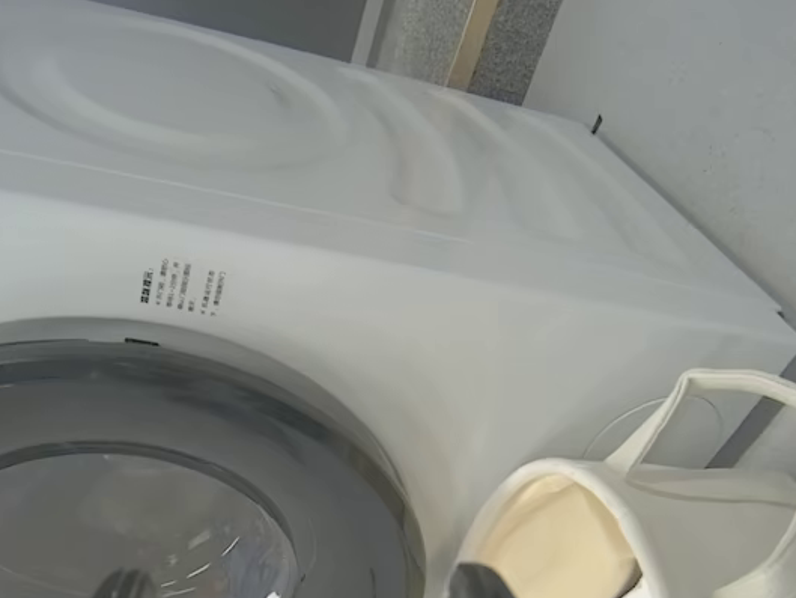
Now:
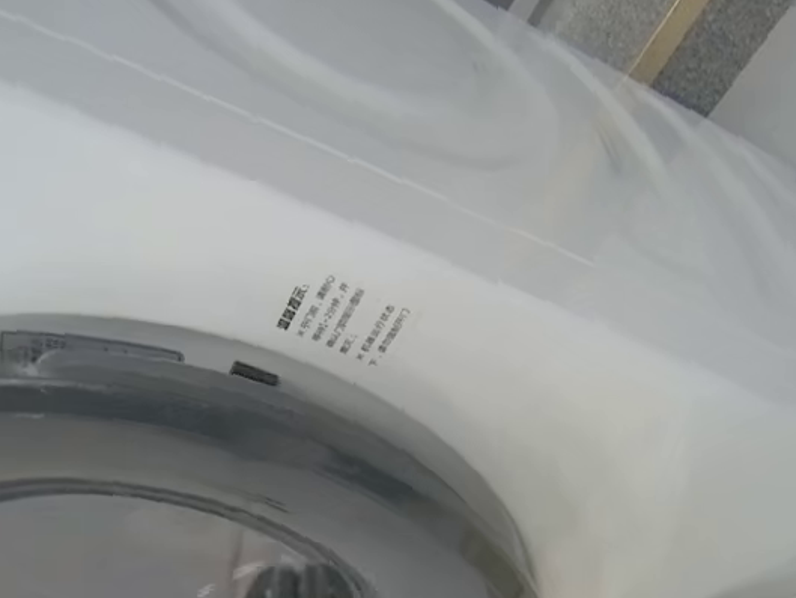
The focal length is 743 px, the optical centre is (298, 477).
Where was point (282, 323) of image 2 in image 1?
[143, 298]
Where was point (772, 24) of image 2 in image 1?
[558, 13]
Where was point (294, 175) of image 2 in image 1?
[127, 197]
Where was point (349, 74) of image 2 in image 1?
[172, 127]
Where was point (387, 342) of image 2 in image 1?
[218, 297]
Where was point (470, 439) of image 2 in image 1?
[302, 357]
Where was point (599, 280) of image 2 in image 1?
[366, 229]
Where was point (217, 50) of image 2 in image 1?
[70, 130]
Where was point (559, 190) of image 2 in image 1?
[343, 176]
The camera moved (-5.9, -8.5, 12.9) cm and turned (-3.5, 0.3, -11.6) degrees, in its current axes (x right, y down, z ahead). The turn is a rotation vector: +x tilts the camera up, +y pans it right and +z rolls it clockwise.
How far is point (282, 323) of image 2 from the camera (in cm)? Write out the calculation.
Match in image 1: (143, 298)
Lens distortion: small
With the camera's turn undone = (143, 298) rotated by (3.5, -0.3, 11.6) degrees = (181, 221)
Shift in y = 221 - 323 = -102 px
Pixels from centre = 221 - 477 = -256 px
Depth = (focal length * move down - pixels from centre * move ahead) / shift = (743 * (-8.5) - (-256) * 12.9) / (-102) = (-6315.5 - (-3302.4)) / (-102) = -3013.1 / (-102) = 29.5 cm
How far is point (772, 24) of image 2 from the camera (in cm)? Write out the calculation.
Match in image 1: (558, 13)
Lens distortion: too large to triangulate
Depth by eye: about 75.6 cm
